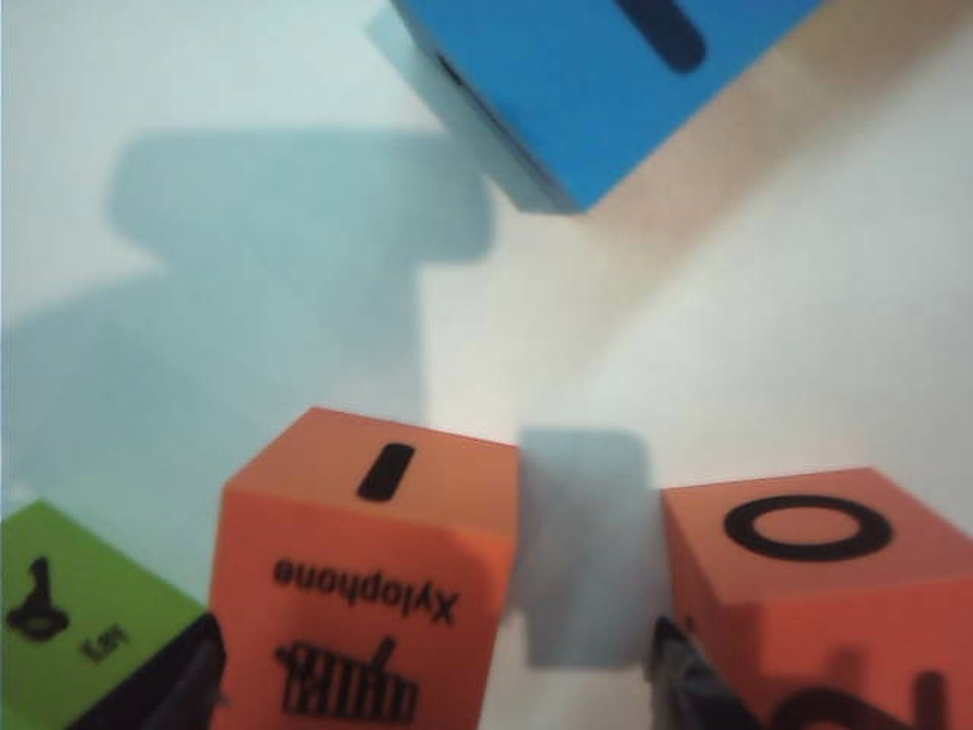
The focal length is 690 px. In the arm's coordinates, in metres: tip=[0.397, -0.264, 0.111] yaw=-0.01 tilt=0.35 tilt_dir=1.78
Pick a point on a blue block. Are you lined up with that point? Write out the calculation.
Blue block: at (586, 82)
Spot straight below the gripper: (456, 565)
Offset right in the image ≈ 0.018 m
Offset up in the image ≈ 0.078 m
Image right, in the arm's axes = (cos(yaw), sin(yaw)) = (cos(-0.01), sin(-0.01)) = (1.000, -0.010)
Image up, in the arm's axes = (-sin(yaw), cos(yaw)) = (0.010, 1.000)
Move = offset right · image right + offset up · image up = 0.018 · (1.000, -0.010) + 0.078 · (0.010, 1.000) = (0.019, 0.078) m
Target = tip + move = (0.397, -0.264) + (0.019, 0.078) = (0.416, -0.186) m
Distance to move = √(0.019² + 0.078²) = 0.080 m
Lined up (within 0.02 m)? 0.080 ≥ 0.02, so no
